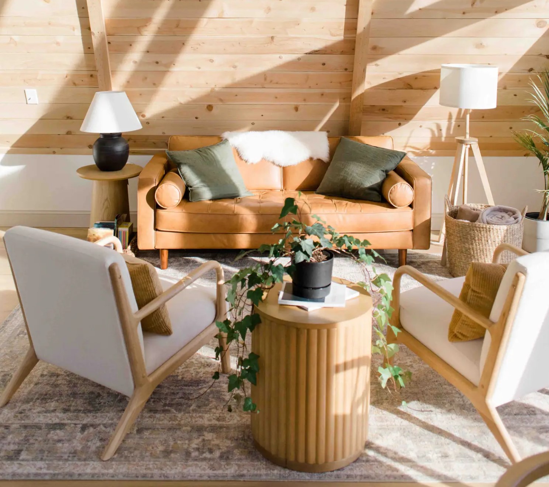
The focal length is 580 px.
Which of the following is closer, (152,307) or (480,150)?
(152,307)

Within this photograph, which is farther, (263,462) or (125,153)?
(125,153)

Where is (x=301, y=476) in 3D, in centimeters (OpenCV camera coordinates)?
(10, 84, 209)

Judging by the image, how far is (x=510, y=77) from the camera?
175 inches

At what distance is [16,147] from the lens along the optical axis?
4.64 metres

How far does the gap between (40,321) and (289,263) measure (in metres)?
1.03

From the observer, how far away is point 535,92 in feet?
14.7

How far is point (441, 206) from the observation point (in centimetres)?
474

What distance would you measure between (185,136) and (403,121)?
1.71 metres

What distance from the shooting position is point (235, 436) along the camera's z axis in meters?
2.30

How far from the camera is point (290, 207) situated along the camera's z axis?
1.98 m

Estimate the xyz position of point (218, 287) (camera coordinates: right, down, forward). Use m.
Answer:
(-0.25, 0.20, 2.62)

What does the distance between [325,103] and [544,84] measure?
5.34 feet

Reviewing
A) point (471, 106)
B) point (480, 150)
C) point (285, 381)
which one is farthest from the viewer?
point (480, 150)

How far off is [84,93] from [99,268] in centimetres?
296

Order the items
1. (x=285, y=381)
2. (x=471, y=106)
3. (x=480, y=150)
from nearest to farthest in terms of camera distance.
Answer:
(x=285, y=381)
(x=471, y=106)
(x=480, y=150)

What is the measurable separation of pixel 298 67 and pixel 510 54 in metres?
1.61

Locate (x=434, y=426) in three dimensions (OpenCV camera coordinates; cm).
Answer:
(66, 75, 237)

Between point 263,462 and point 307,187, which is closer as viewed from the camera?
point 263,462

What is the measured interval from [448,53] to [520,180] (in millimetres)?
1204

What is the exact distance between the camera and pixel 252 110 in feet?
14.9

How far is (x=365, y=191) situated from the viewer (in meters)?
3.99

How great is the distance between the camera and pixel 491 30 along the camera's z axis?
14.1 ft
